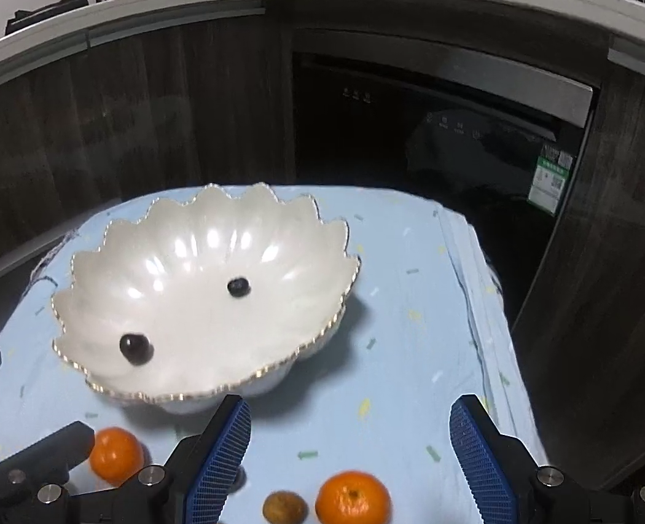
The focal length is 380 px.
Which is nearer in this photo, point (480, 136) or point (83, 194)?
point (480, 136)

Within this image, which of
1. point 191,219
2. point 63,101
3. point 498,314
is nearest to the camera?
point 498,314

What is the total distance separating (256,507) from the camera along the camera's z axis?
21.0 cm

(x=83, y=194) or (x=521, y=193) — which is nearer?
(x=521, y=193)

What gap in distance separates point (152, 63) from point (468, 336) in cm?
67.3

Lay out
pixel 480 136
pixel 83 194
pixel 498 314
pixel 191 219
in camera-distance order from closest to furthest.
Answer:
1. pixel 498 314
2. pixel 191 219
3. pixel 480 136
4. pixel 83 194

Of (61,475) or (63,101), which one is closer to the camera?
(61,475)

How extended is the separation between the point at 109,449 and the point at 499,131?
1.735ft

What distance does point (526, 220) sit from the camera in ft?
1.474

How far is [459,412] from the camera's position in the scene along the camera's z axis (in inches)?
3.96

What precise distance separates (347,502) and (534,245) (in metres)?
0.415

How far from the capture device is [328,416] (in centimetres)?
26.7

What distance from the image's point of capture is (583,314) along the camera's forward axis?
41.6 cm

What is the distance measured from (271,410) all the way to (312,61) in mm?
641

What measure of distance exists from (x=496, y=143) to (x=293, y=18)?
1.604 feet

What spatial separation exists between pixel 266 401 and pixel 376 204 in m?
0.312

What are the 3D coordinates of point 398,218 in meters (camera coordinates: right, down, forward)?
(0.095, -0.055, 0.468)

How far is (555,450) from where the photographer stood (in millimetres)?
527

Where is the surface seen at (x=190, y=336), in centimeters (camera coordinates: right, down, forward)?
(-12.1, 6.6, 32.7)

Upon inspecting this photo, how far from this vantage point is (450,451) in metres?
0.233

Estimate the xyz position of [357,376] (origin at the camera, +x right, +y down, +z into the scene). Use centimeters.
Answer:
(2.8, 9.2, 29.5)

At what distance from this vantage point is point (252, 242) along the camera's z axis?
414 millimetres

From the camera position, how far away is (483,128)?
44.9 cm
